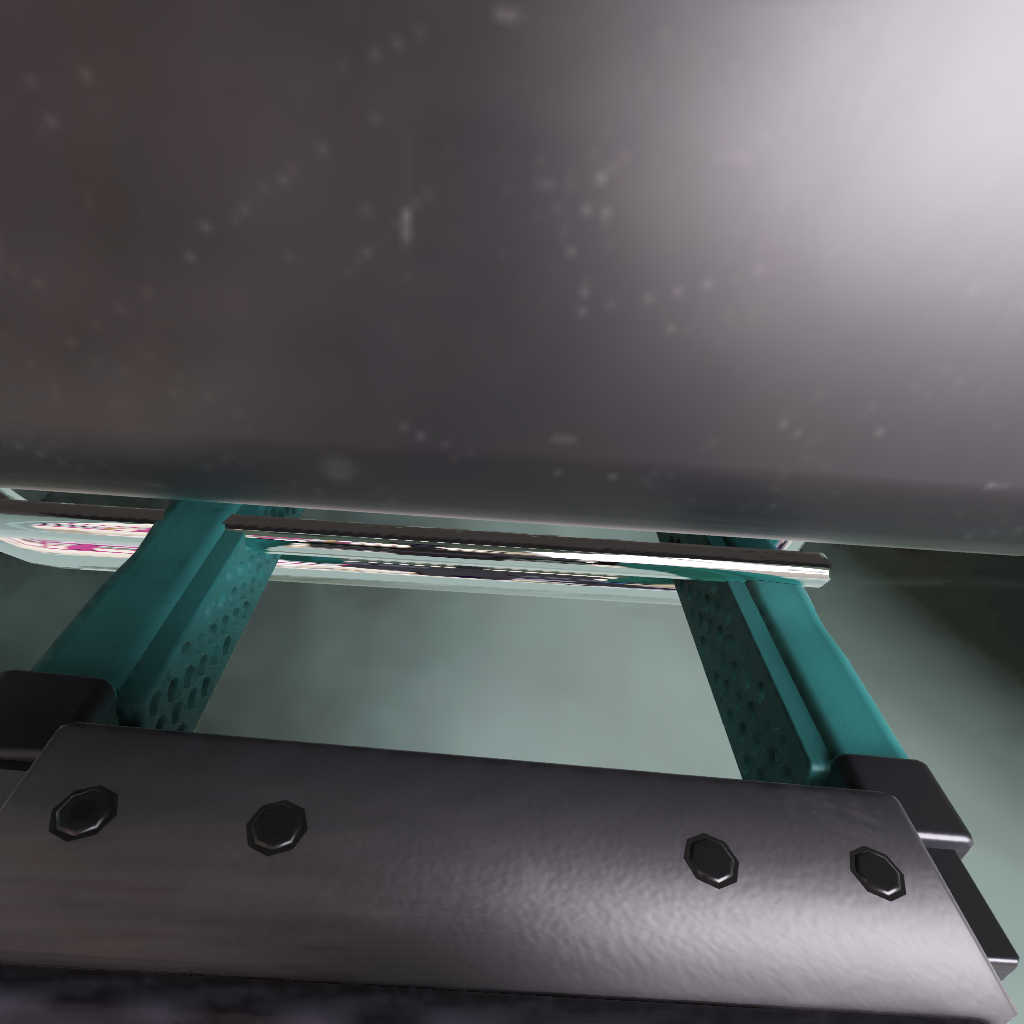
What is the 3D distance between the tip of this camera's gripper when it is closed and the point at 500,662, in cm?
7.2

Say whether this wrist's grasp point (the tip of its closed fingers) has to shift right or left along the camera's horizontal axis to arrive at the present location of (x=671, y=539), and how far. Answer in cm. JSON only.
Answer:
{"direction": "right", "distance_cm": 3.9}

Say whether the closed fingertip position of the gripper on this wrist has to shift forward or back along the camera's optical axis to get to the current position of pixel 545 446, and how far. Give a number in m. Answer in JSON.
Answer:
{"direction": "back", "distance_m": 0.079}

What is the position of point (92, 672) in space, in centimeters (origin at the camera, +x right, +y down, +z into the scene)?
(-4.9, 1.9, 7.7)

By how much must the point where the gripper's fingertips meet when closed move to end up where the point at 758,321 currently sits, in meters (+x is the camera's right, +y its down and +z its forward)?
(0.035, -0.004, -0.087)

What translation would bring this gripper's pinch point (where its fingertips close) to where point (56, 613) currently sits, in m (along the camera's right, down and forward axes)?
(-0.134, 0.050, 0.033)

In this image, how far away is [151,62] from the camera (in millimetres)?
66

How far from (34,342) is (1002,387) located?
12.2 centimetres

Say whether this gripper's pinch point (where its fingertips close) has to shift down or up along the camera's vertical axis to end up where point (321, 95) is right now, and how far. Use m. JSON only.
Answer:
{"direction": "up", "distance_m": 0.024}

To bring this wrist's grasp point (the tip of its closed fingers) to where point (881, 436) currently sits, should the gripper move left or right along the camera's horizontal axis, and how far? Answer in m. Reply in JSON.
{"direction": "right", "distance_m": 0.054}

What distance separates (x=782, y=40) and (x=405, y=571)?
110 millimetres

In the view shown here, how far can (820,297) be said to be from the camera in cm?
7.9

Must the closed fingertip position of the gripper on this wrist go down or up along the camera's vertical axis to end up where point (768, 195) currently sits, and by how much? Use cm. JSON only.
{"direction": "up", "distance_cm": 1.7}

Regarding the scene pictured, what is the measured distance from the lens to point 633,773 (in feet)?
0.209

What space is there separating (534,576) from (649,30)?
0.330 feet

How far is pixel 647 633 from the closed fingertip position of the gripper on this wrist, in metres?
0.091

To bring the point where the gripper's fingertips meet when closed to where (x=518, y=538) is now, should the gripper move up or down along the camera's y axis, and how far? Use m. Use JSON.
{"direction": "down", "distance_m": 0.023}

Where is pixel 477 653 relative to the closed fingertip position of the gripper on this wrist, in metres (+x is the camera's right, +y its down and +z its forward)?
(-0.006, 0.062, 0.035)

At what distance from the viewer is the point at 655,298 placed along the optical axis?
79mm

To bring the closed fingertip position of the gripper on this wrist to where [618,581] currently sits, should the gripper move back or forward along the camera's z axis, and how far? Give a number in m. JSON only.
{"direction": "back", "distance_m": 0.021}
